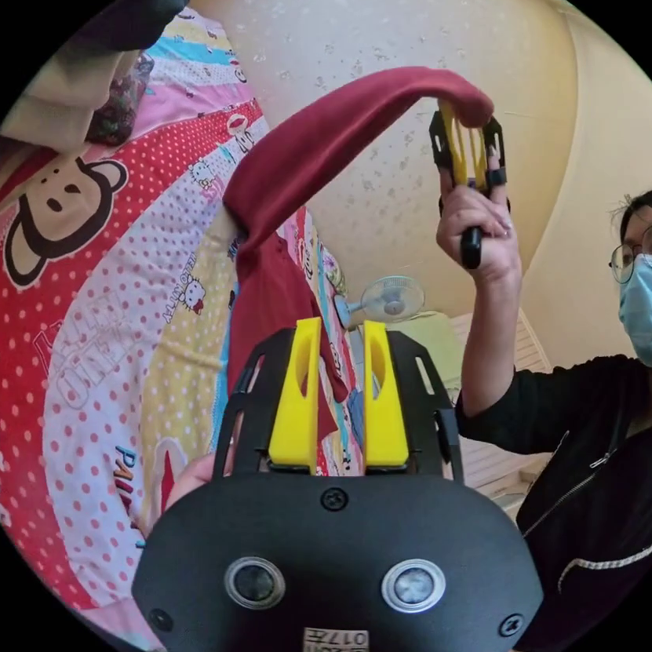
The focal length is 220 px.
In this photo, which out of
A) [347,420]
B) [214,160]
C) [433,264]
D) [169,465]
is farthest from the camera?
[433,264]

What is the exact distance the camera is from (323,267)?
1827mm

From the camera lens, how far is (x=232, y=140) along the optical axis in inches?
25.14

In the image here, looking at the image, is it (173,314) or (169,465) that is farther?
(173,314)

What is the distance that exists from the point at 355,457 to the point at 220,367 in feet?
3.32

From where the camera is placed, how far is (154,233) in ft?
0.97

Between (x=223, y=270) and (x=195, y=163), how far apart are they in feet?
0.97

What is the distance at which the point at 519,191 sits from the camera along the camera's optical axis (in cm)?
146.8

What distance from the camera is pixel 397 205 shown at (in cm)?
172.3

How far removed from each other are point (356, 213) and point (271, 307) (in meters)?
1.52

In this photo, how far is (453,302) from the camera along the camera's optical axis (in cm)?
303.1

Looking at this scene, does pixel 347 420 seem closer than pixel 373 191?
Yes

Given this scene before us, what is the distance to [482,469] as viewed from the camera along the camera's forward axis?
2.49 m

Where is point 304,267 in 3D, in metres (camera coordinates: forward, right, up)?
(1.298, -0.129, 0.346)

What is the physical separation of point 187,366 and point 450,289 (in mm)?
3206

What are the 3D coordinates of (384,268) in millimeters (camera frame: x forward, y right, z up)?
(2366, 643, 642)

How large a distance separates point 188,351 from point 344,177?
1.70m

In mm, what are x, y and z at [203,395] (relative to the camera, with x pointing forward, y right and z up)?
(341, -213, -117)

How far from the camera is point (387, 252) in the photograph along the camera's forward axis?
2.16m

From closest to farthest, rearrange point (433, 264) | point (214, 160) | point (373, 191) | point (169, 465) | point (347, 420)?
point (169, 465)
point (214, 160)
point (347, 420)
point (373, 191)
point (433, 264)

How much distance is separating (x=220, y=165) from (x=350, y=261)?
1814mm

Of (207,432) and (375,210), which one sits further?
(375,210)

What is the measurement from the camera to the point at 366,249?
2123 mm
